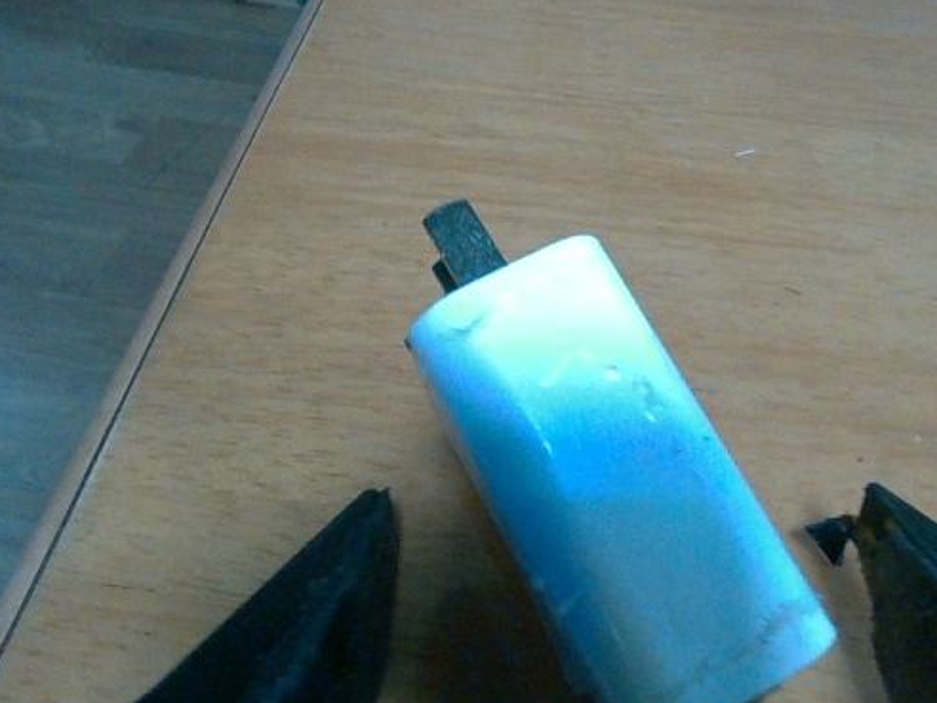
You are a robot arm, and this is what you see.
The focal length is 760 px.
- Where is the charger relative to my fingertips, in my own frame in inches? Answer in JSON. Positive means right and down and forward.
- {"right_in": -0.1, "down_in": -0.6, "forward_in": -0.5}
